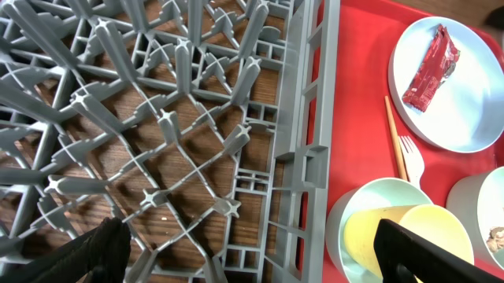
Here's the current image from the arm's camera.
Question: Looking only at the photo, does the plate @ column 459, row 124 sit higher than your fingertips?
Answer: yes

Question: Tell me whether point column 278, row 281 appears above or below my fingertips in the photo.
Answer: below

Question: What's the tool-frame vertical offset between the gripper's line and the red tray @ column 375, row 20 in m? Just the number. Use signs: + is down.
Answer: -0.070

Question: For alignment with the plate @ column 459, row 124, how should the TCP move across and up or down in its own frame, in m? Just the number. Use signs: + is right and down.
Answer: (0.277, 0.055)

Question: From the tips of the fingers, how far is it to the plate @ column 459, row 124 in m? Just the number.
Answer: 0.373

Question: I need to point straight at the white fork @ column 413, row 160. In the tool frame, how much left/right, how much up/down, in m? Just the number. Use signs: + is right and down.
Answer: (0.195, 0.083)

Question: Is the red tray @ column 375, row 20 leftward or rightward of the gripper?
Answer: right

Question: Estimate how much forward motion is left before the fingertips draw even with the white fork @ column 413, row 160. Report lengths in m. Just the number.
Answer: 0.195

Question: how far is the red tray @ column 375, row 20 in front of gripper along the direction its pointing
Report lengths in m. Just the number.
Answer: 0.309

